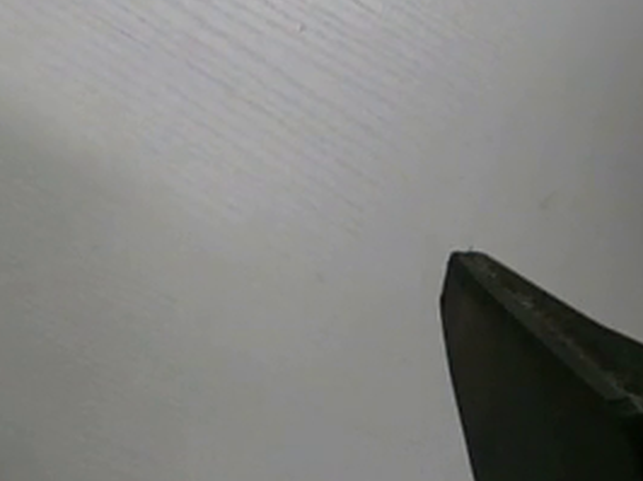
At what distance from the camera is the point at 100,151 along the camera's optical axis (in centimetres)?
32.7

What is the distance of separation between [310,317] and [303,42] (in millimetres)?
103

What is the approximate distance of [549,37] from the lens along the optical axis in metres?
0.379

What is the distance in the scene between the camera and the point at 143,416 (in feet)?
1.137

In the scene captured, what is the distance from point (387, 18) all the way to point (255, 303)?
0.117 m

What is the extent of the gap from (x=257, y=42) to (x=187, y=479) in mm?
163

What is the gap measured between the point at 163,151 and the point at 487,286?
22.1 centimetres

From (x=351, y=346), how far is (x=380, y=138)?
0.080 m

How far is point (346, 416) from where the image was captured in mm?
373

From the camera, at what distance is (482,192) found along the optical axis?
0.378m

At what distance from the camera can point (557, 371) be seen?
104mm

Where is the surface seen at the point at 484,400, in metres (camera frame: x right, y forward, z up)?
(0.022, 0.133, -0.021)

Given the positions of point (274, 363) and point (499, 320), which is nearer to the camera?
point (499, 320)

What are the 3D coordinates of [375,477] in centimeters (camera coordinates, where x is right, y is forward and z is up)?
(2.0, 38.1, -9.1)

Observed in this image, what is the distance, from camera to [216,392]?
13.94 inches

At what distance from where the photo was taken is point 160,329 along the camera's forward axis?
13.53 inches

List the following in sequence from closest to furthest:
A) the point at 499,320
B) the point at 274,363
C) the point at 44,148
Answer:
the point at 499,320 < the point at 44,148 < the point at 274,363

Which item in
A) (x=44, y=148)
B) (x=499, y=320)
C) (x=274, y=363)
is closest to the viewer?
(x=499, y=320)

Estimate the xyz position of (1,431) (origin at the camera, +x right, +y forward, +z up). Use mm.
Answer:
(-113, 330, -67)

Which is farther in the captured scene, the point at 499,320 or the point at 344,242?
the point at 344,242

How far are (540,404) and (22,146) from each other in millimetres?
248

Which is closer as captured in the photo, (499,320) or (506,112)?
(499,320)

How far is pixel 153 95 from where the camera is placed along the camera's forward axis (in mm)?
330
